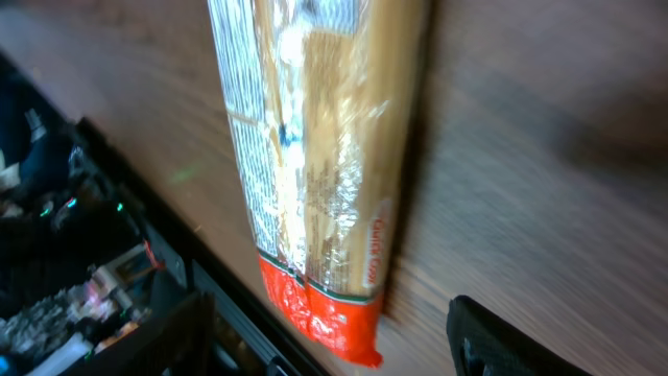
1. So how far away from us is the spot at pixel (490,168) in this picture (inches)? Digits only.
4.8
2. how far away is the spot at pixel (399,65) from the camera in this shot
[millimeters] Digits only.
101
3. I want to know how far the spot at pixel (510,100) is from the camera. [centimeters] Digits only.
10.6
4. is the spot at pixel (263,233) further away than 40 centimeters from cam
No
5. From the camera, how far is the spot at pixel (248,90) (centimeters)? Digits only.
13.2
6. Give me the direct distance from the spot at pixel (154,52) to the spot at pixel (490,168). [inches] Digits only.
9.3
